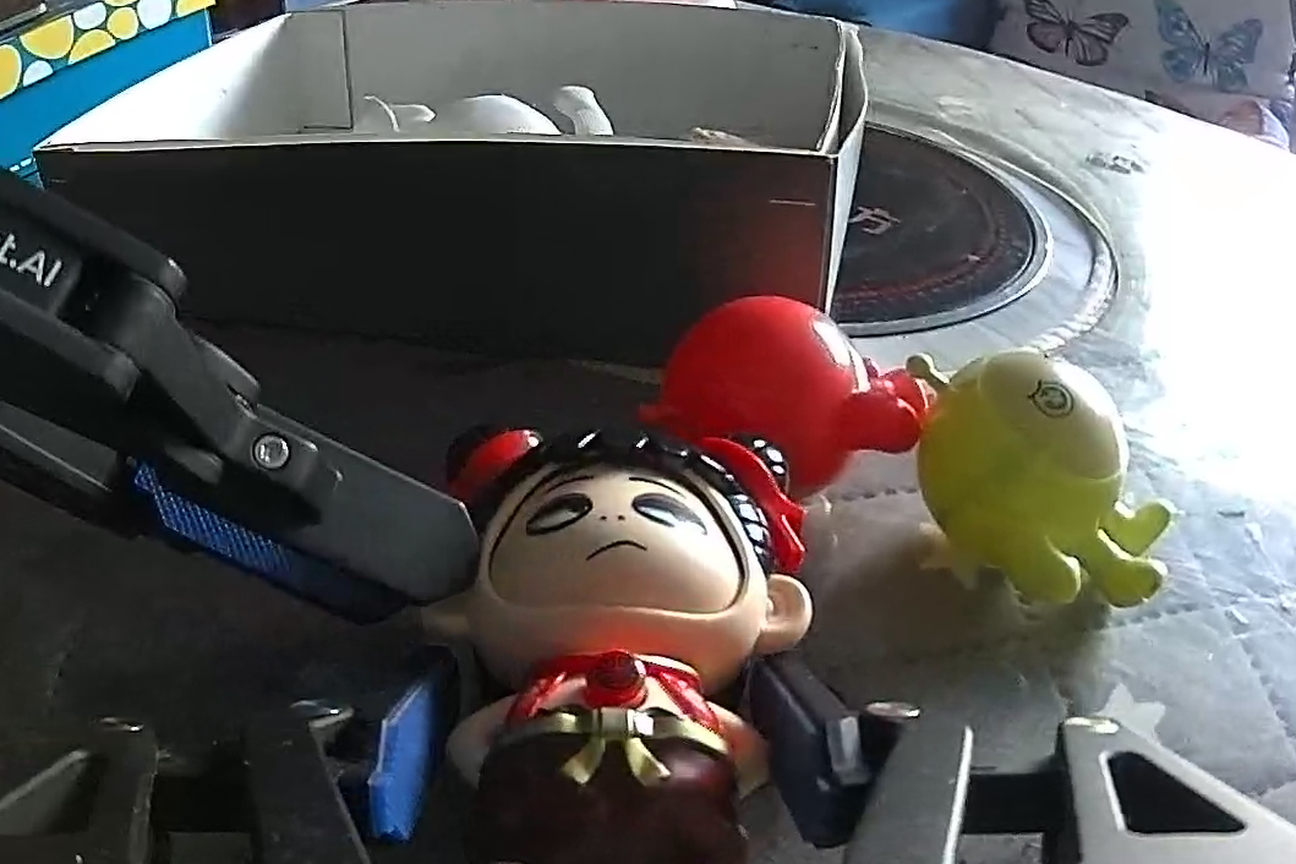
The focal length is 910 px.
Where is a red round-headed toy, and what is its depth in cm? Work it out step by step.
Location: (764, 365)
Edges: (680, 341), (904, 451)
Size in pixels = sqrt((904 - 680)^2 + (451 - 341)^2) = 250 px
Actual size ≈ 5.5 cm
Depth = focal length * actual size / size in pixels = 910 * 5.5 / 250 = 20.0 cm
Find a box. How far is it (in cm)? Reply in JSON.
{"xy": [234, 160], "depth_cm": 24.8}
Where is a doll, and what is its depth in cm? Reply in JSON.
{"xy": [635, 574], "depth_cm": 12.3}
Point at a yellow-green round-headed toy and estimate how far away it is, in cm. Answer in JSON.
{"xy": [1022, 453], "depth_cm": 17.3}
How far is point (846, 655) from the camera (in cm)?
18.3
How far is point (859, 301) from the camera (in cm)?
30.3
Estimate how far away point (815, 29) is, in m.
0.355
